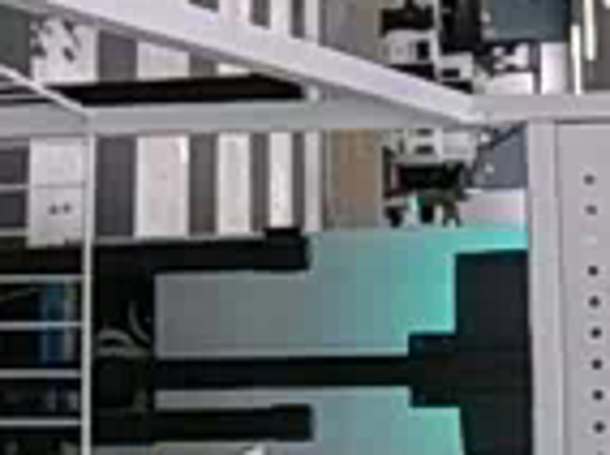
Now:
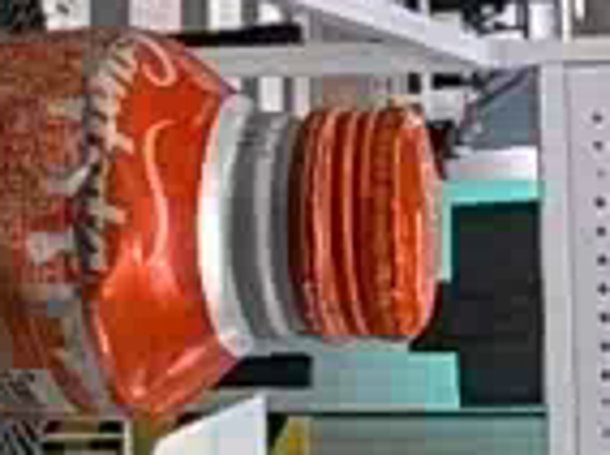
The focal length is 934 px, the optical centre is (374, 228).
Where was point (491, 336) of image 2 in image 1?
[496, 389]
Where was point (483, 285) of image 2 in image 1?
[487, 336]
